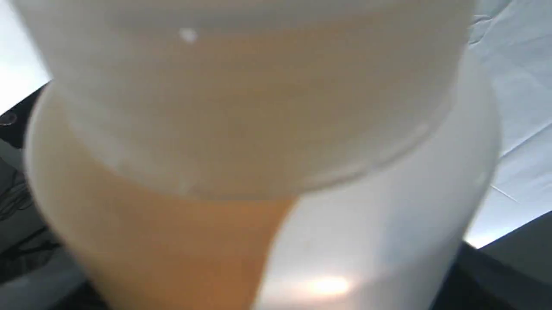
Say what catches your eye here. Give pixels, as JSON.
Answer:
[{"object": "squeeze bottle", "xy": [258, 128]}]

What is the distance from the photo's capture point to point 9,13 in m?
0.299

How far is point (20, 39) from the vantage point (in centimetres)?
32.6

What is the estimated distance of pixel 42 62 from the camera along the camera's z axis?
359 millimetres
